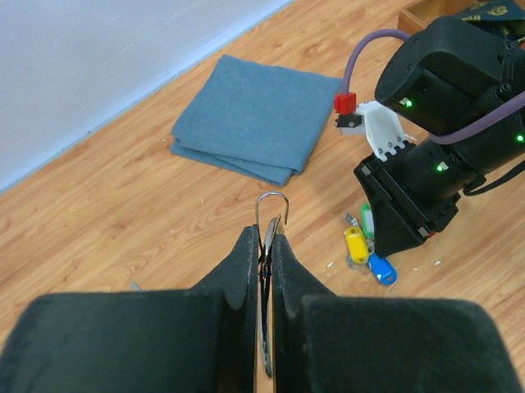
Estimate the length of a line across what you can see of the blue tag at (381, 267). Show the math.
True span: about 3.9 cm
Edges: (371, 255), (393, 282)
Span in pixels = sqrt((393 - 371)^2 + (282 - 255)^2) = 35 px
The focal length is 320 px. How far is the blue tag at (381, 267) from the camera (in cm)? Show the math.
Depth = focal length * true span / span in pixels = 320 * 3.9 / 35 = 35.7 cm
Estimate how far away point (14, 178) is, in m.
0.65
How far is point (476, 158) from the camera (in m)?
0.25
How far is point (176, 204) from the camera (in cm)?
51.2
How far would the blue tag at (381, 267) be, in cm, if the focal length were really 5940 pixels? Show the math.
Depth = focal length * true span / span in pixels = 5940 * 3.9 / 35 = 661.9 cm
